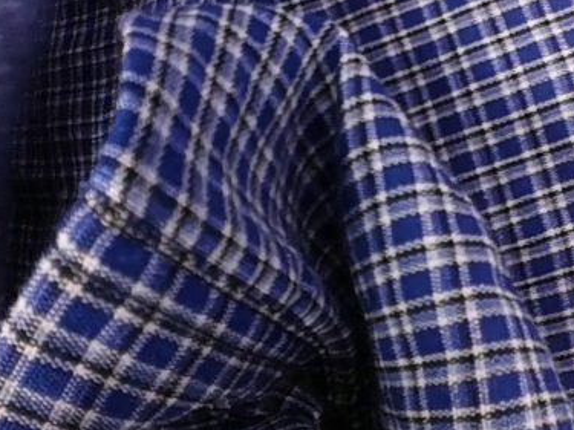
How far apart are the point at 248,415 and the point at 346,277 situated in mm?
26

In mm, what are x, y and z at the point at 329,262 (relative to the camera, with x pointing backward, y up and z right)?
(-84, -8, 7)

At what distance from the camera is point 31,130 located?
0.128 m

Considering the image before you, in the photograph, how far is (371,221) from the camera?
7.4 cm

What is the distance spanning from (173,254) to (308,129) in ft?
0.116

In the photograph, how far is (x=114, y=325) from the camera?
0.054 meters

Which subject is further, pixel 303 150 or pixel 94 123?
pixel 94 123

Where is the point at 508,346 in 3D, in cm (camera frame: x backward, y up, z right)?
(-6.5, -1.8, 2.9)

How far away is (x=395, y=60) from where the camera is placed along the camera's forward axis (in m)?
0.100

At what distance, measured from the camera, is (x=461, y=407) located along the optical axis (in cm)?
6.3

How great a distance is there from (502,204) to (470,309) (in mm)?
35

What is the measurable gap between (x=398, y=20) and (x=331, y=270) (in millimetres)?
53

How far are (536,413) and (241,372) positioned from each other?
0.131ft

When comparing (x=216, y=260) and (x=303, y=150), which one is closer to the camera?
(x=216, y=260)

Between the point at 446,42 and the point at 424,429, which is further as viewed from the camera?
the point at 446,42

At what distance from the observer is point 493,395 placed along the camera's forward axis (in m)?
0.062

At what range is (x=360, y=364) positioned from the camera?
0.082 metres

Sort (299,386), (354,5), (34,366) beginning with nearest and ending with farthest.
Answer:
(34,366) → (299,386) → (354,5)

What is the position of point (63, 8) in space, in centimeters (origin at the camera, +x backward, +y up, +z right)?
(-12.8, 5.6, -6.2)

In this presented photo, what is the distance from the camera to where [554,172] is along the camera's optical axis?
90mm

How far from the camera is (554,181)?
0.090 meters

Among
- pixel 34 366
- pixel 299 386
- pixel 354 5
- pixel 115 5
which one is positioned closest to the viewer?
pixel 34 366
